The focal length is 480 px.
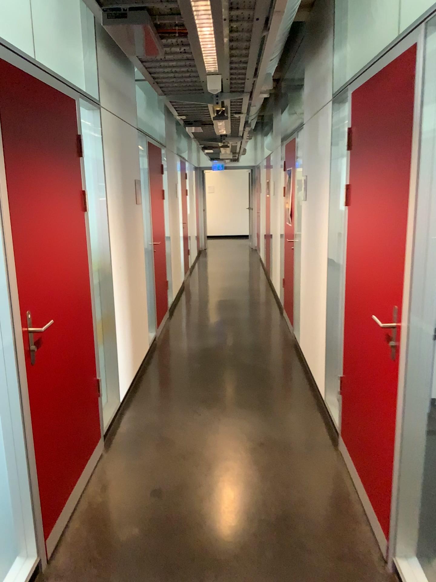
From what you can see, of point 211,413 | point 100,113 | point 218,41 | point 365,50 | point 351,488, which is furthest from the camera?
point 211,413

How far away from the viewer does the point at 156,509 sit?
8.19 feet

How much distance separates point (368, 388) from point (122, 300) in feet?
6.47

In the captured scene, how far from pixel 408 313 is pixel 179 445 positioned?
185 cm

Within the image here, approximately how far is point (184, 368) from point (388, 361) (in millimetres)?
2570

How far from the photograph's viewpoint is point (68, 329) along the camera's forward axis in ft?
8.16

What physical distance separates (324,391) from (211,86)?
91.4 inches

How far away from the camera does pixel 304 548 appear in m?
2.21

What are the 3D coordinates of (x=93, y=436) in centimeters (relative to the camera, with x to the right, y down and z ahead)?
(-74, 91, 291)

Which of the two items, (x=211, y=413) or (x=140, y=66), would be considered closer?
(x=140, y=66)

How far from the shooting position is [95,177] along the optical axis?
10.1 feet

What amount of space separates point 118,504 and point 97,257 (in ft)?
4.71

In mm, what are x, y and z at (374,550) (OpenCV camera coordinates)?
(708, 1191, 2176)

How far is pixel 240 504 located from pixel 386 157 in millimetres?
1845

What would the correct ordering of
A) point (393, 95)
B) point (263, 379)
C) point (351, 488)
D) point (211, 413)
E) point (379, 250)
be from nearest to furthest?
point (393, 95) < point (379, 250) < point (351, 488) < point (211, 413) < point (263, 379)

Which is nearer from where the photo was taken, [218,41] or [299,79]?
[218,41]

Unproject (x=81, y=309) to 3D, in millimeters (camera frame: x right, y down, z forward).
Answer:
(-759, 138, 2719)

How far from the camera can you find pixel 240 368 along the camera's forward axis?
4406 millimetres

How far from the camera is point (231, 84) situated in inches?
133

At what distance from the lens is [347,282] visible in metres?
2.67

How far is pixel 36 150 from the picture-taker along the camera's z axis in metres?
2.08

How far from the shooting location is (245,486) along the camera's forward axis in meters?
2.67

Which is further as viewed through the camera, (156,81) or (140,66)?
(156,81)
